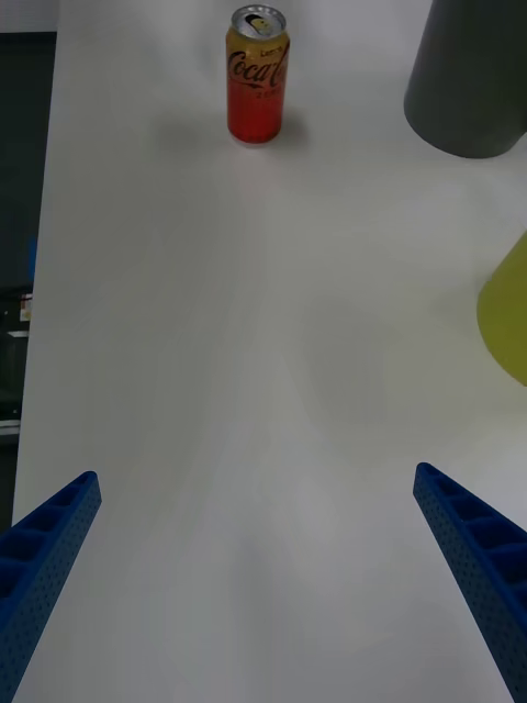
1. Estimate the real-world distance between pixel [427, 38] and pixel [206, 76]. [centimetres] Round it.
Close to 25 cm.
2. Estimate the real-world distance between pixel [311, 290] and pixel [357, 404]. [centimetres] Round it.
Close to 12 cm.
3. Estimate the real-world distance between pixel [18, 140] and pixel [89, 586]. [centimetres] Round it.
Close to 177 cm.
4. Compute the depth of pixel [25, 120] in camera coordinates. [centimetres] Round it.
Its depth is about 161 cm.
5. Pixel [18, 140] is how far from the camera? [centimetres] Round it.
Looks like 157 cm.
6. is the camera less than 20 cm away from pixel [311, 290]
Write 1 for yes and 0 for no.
0
